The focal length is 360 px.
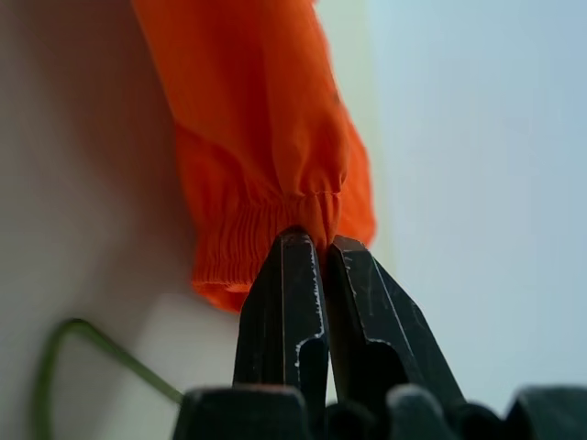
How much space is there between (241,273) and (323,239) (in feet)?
0.160

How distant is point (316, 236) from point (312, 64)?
0.042 metres

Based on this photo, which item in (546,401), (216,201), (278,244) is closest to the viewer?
(546,401)

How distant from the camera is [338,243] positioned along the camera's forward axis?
82 mm

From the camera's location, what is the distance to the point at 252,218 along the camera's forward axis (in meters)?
0.123

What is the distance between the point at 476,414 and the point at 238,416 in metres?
0.033

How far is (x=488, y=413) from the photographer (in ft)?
0.162

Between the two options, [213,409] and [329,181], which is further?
[329,181]

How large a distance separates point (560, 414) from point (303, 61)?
0.267ft

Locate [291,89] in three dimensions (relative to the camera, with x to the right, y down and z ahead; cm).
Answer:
(0.1, -3.2, 8.9)

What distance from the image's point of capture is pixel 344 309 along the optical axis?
0.219 feet

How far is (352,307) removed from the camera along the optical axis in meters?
0.065

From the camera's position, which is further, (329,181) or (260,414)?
(329,181)

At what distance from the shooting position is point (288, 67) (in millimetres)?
88

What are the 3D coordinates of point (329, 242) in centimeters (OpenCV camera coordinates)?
(1.0, 0.5, 8.6)

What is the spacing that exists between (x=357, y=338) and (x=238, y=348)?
0.78 inches

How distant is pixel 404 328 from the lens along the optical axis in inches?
2.41

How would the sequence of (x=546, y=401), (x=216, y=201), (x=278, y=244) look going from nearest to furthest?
(x=546, y=401) < (x=278, y=244) < (x=216, y=201)

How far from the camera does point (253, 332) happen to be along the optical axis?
6.2 cm

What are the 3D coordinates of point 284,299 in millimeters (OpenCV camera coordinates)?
(-1, 14, 64)

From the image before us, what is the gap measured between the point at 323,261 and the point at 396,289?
20mm

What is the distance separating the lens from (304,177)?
91 mm
